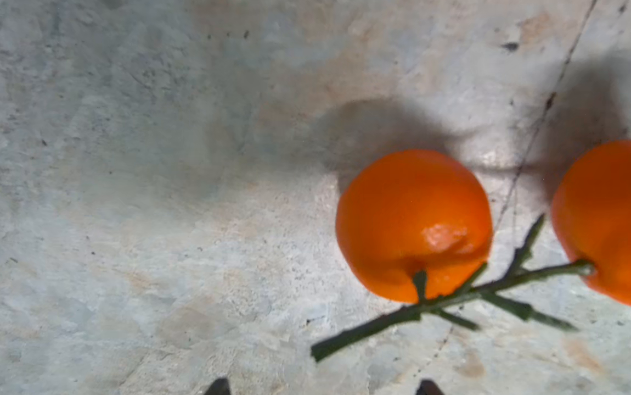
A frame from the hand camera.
Q1. Compute the depth of point (477, 172) in camera coordinates.
A) 2.7cm
B) 7.0cm
C) 11.2cm
D) 4.4cm
A1. C

Q2. Compute the depth of point (550, 36) in camera coordinates.
A) 9.3cm
B) 20.0cm
A2. A

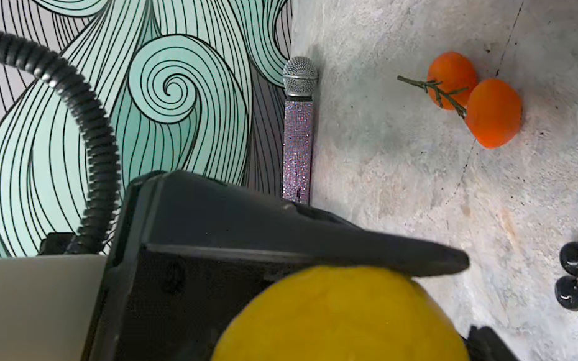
Q3. Compute the depth of point (65, 175) in camera coordinates.
A) 234.9cm
B) 69.3cm
C) 127.6cm
D) 37.6cm
A3. B

Q4. Compute the depth of point (244, 20) in camera coordinates.
A) 704.2cm
B) 330.2cm
C) 72.6cm
D) 154.8cm
A4. C

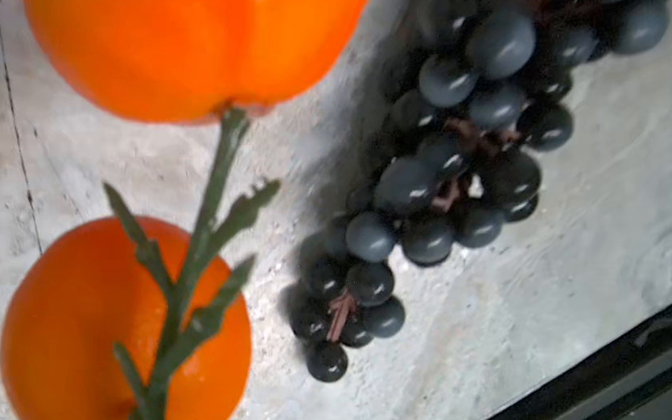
Q5. Compute the depth of point (669, 364) in camera coordinates.
A) 22.0cm
B) 32.3cm
A5. B

Q6. Compute the depth of point (624, 240) in camera coordinates.
A) 30.3cm
B) 4.9cm
C) 9.0cm
D) 16.5cm
A6. A

